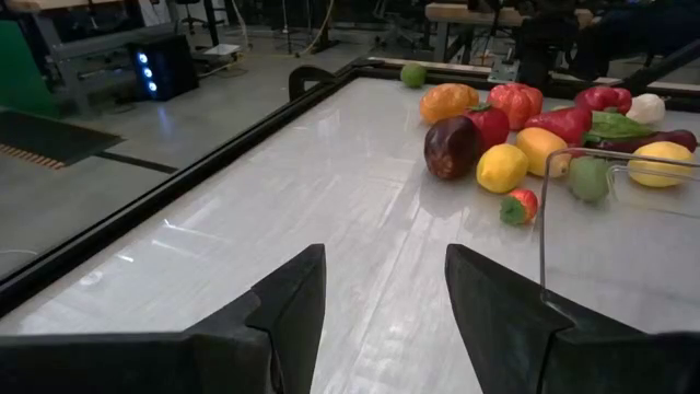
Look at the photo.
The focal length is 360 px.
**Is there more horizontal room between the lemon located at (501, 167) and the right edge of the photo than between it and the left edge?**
no

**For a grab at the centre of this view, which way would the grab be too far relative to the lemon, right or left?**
left

